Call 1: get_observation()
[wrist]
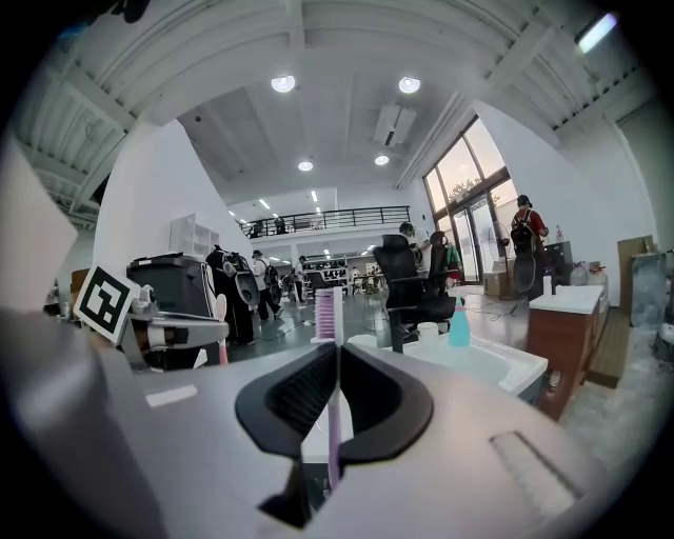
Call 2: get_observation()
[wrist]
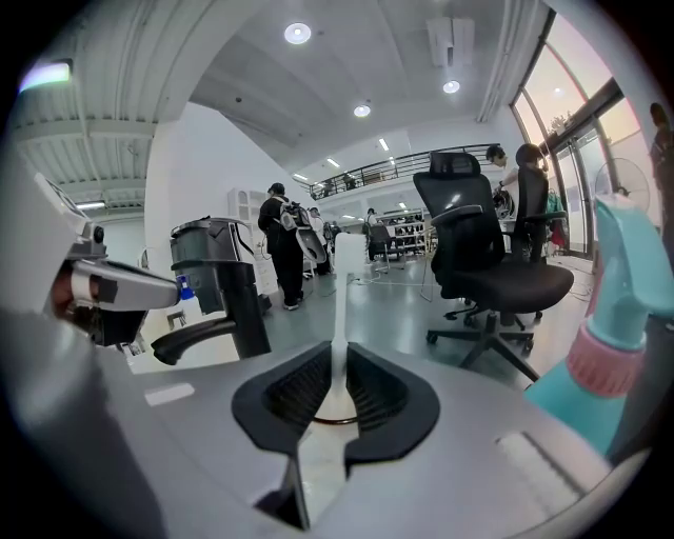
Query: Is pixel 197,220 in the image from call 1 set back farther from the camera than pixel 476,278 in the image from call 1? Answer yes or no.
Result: no
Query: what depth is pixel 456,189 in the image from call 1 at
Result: The photo places pixel 456,189 in the image from call 1 at a depth of 3.91 meters.
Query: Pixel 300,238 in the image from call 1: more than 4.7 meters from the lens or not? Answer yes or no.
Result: yes
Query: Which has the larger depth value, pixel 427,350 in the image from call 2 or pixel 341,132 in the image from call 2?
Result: Between pixel 427,350 in the image from call 2 and pixel 341,132 in the image from call 2, the more distant from the lens is pixel 341,132 in the image from call 2.
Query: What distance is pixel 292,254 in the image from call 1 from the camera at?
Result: Seen from the camera, pixel 292,254 in the image from call 1 lies at a depth of 6.06 meters.
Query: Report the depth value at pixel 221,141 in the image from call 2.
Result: Pixel 221,141 in the image from call 2 has a depth from the camera of 1.98 meters.
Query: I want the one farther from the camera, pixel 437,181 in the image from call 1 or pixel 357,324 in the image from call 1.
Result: Comparing how far pixel 437,181 in the image from call 1 and pixel 357,324 in the image from call 1 are from the camera, the farther is pixel 437,181 in the image from call 1.
